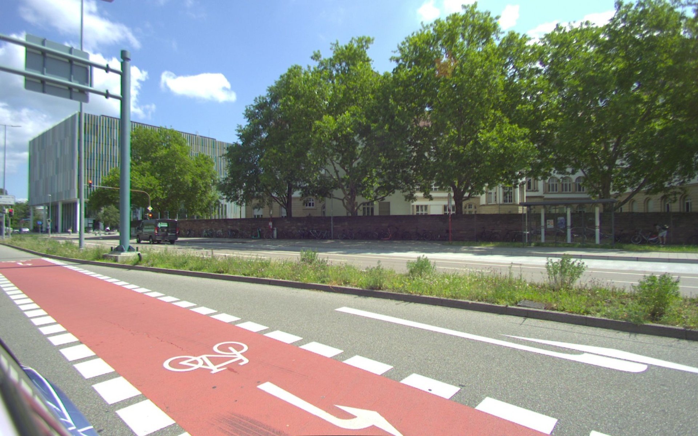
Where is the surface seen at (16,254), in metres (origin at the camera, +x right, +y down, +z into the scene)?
(-16.98, 1.91, 18.85)

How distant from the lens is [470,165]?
25615 mm

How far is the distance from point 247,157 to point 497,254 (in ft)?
79.7

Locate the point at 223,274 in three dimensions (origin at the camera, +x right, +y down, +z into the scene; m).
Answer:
(-3.07, 1.44, 9.30)

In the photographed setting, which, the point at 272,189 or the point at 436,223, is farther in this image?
the point at 272,189

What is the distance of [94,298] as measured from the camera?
718cm

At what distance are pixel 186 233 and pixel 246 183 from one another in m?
17.1

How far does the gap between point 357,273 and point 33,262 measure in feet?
46.1

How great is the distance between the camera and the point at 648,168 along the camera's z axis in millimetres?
27473

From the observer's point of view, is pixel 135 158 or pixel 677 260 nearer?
pixel 677 260

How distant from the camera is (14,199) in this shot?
39.6m

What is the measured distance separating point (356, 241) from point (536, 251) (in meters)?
16.7

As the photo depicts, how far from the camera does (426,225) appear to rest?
31.3 m

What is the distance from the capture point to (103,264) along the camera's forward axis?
40.4 feet

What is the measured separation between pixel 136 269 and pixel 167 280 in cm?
276

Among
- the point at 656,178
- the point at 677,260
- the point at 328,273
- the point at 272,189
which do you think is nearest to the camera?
the point at 328,273

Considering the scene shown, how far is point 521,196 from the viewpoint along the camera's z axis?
5602 centimetres

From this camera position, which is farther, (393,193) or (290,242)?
(393,193)

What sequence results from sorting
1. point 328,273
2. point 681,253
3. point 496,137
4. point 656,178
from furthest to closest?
point 656,178 > point 496,137 > point 681,253 > point 328,273

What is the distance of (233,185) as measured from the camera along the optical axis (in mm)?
38460

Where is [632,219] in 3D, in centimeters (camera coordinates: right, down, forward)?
(2087, 23, 2621)

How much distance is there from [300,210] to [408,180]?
2736 centimetres

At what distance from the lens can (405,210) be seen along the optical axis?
4421cm
